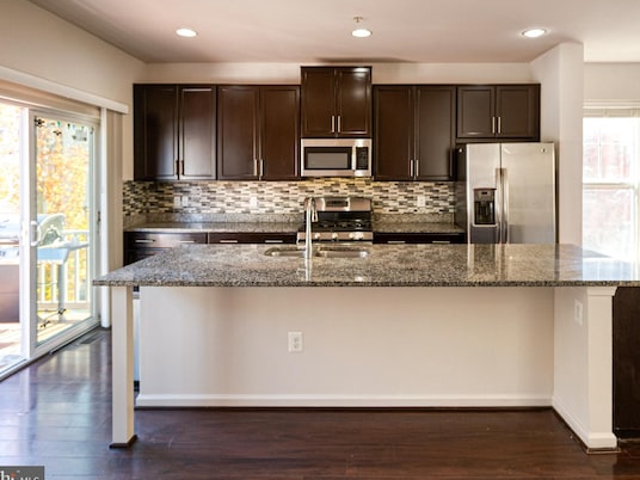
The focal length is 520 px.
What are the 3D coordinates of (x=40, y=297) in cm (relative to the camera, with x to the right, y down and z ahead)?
(-211, 44, 407)

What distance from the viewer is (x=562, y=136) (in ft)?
14.7

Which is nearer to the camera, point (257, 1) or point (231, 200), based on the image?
point (257, 1)

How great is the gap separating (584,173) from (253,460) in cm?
478

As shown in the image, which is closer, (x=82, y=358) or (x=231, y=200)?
(x=82, y=358)

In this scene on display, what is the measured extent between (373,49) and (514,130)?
1.56 meters

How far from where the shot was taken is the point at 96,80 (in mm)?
4453

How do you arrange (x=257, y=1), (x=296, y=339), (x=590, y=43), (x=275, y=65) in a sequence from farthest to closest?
(x=275, y=65) > (x=590, y=43) > (x=257, y=1) > (x=296, y=339)

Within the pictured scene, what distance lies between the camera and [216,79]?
534 cm

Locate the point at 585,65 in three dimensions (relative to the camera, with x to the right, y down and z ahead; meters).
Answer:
(2.76, -1.82, 5.33)

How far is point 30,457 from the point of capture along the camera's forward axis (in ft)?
7.98

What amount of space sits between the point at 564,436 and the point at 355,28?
10.3 feet

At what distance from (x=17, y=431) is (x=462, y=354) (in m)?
2.31

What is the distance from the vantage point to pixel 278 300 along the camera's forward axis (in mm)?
2838

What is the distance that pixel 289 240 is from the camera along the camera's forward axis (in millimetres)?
4854

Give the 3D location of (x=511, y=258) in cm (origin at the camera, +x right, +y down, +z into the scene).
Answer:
(103, 10, 277)

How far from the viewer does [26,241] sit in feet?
12.6

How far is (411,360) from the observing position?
282cm

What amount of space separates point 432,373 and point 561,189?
8.53 feet

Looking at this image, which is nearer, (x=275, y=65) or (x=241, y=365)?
(x=241, y=365)

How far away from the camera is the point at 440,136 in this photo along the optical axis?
500 centimetres

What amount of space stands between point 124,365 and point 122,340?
0.38ft

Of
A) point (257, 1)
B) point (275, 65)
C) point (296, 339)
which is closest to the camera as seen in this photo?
point (296, 339)
